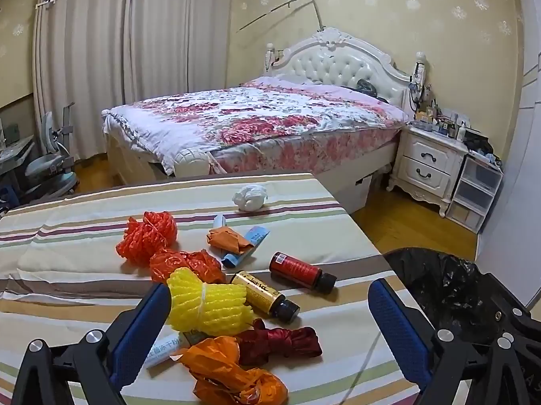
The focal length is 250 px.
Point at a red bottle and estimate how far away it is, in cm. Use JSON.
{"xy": [306, 275], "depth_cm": 24.0}
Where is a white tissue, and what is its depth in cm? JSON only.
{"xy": [250, 198], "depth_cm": 34.9}
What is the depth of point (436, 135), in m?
1.415
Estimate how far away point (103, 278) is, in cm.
23.7
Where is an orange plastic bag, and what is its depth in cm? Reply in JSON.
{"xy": [233, 390], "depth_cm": 12.7}
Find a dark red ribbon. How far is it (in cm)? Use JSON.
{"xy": [257, 343], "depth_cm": 16.8}
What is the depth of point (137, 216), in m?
0.348
